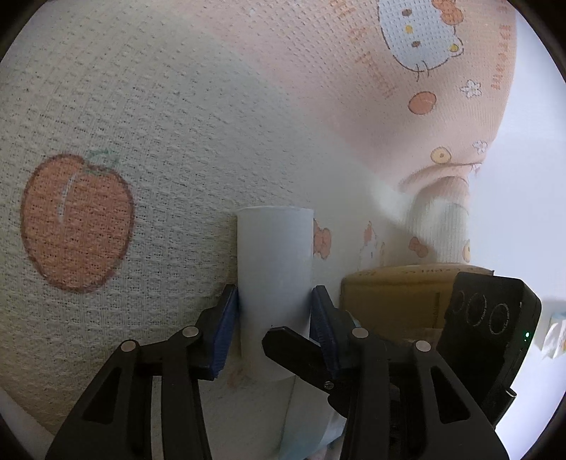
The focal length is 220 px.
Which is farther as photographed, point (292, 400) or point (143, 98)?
point (292, 400)

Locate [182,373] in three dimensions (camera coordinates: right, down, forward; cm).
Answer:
(-3.3, 4.6, 5.6)

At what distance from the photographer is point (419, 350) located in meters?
0.062

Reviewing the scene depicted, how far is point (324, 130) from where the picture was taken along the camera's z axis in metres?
0.232

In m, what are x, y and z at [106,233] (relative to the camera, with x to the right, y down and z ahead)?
(-0.072, -0.001, 0.069)

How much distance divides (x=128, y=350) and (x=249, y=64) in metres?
0.199

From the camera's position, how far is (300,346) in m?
0.109

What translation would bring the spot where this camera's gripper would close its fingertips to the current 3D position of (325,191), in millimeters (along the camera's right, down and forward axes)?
(48, -81, 92)

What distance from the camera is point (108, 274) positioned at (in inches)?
2.71

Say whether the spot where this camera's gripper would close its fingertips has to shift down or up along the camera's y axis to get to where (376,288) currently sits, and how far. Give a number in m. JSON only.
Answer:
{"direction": "down", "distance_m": 0.028}

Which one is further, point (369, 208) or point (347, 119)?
point (369, 208)

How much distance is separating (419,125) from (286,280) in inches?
16.71

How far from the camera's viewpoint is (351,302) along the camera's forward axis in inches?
9.74

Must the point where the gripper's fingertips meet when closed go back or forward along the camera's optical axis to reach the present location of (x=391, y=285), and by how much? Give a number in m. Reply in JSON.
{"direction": "forward", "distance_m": 0.092}

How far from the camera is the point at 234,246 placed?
127 mm

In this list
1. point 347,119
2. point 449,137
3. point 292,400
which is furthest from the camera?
point 449,137

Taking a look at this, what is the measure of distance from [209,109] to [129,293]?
0.357 ft

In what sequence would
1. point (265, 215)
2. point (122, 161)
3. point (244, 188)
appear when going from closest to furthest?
point (122, 161)
point (265, 215)
point (244, 188)

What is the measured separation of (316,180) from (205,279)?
5.72 inches

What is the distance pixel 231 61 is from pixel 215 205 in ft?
0.368

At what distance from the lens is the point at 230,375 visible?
121 millimetres

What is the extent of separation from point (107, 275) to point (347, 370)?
0.100 m

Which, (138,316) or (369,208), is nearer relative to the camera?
(138,316)

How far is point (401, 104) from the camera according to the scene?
0.906ft

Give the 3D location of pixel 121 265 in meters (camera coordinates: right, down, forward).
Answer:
(-0.068, 0.013, 0.075)

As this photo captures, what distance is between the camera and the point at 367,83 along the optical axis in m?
0.228

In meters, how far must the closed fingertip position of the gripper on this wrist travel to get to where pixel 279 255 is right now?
0.031
